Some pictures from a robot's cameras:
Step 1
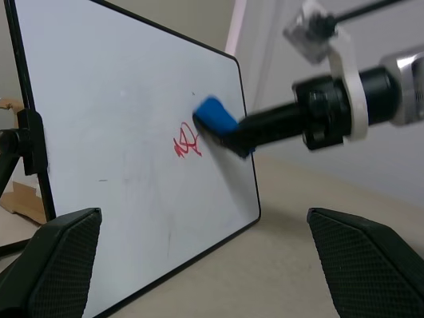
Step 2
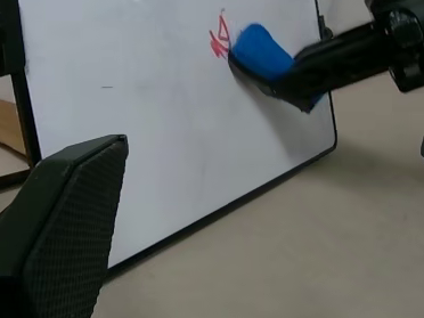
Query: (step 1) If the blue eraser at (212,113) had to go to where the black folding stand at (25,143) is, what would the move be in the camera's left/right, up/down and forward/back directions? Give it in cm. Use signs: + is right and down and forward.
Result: [-10.9, 4.6, -12.6]
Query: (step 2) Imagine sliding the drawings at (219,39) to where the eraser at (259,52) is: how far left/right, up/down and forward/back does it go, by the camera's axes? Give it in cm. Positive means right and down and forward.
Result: [2.4, 0.7, 0.9]
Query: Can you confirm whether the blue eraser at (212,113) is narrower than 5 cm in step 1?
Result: yes
